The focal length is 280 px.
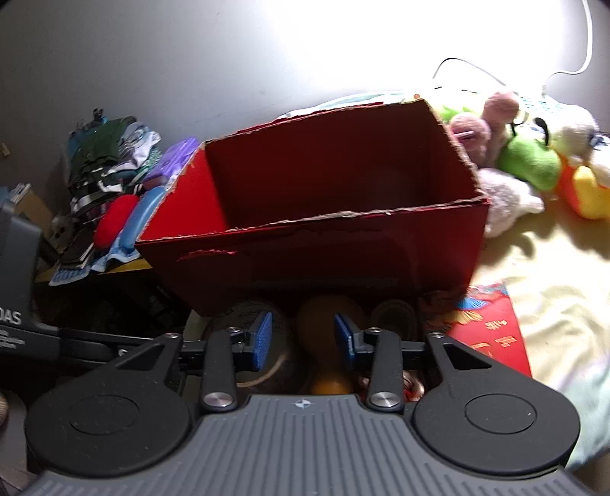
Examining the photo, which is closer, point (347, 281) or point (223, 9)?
point (347, 281)

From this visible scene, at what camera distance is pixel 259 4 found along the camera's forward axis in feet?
1.665

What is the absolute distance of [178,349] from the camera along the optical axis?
8.1 cm

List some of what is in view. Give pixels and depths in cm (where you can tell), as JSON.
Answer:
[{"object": "red printed envelope", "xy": [492, 336]}, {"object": "clear tape roll", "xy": [283, 347]}, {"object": "open red cardboard box", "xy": [313, 260], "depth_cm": 21.4}, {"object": "smaller roll", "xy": [393, 317], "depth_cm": 21.6}]

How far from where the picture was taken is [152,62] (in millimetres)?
626

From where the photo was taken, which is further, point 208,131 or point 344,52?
point 208,131

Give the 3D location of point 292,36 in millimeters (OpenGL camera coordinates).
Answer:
(-30, 529, -573)

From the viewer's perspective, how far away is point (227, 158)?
13.54 inches

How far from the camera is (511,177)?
24.0 centimetres

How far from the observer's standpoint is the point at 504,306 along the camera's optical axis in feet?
0.595

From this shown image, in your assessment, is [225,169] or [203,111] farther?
[203,111]

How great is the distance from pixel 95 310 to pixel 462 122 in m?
1.397

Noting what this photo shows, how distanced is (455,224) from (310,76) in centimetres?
65.3

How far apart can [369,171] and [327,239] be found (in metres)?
0.185

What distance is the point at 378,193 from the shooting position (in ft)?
1.196

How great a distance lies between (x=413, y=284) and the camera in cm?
22.0

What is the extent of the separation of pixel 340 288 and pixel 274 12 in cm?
68.7

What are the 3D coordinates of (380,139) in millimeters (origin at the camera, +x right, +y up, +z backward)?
(91, 127, -312)
